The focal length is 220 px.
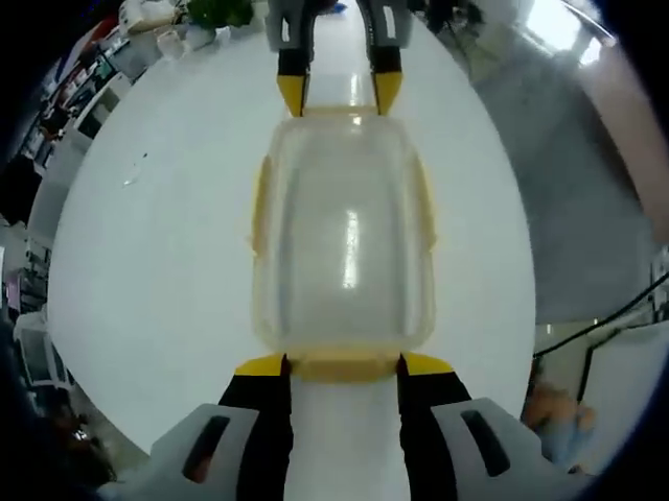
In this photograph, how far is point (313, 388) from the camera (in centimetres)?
17.0

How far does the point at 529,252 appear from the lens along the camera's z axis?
201mm

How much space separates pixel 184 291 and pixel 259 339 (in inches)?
4.03

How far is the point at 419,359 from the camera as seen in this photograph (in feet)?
0.305

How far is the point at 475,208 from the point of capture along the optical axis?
0.214m

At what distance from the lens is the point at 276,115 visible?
0.252 metres

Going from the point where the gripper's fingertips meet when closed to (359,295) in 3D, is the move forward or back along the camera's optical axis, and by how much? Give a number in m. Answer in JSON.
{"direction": "forward", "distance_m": 0.050}

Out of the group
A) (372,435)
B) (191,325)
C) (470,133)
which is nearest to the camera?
(372,435)

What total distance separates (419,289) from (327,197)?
0.117 m

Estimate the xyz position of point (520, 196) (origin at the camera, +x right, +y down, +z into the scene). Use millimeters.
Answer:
(241, -72, 220)

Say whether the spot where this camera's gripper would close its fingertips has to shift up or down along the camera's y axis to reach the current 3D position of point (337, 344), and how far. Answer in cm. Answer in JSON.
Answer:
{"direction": "down", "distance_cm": 2.6}

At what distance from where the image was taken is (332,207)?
187mm

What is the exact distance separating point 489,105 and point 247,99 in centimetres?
41.5

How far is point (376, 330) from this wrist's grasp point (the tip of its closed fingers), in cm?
6.0

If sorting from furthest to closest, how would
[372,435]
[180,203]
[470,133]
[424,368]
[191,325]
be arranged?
[470,133], [180,203], [191,325], [372,435], [424,368]

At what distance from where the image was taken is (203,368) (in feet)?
0.563

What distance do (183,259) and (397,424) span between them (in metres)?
0.281

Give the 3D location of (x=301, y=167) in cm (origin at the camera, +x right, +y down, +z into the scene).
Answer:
(-3.8, -8.0, 20.1)

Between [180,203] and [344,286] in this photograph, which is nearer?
[344,286]

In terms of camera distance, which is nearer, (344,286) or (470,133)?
(344,286)

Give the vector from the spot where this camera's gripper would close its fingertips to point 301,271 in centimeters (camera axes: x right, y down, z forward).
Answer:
(-3.0, -3.3, 5.5)

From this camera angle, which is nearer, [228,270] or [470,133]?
[228,270]

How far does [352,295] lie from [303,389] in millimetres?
100

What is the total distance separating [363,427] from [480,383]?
0.127 m

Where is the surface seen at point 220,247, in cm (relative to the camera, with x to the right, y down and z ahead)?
(-12.5, -0.3, 20.4)

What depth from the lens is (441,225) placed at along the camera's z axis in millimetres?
209

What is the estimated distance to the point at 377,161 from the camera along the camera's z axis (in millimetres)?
199
